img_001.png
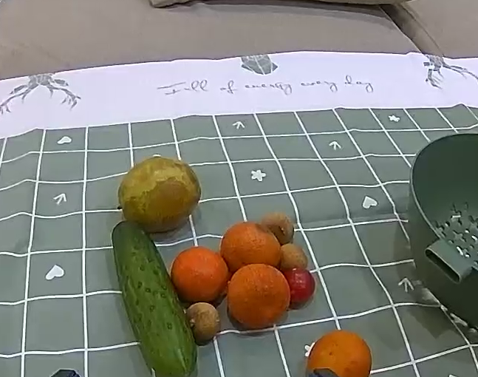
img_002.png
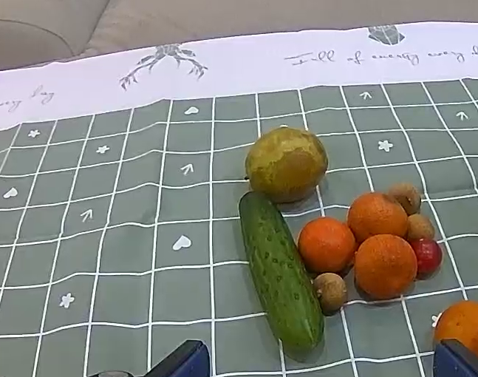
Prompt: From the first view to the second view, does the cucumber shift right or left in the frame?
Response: Right.

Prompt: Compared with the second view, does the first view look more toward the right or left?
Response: Right.

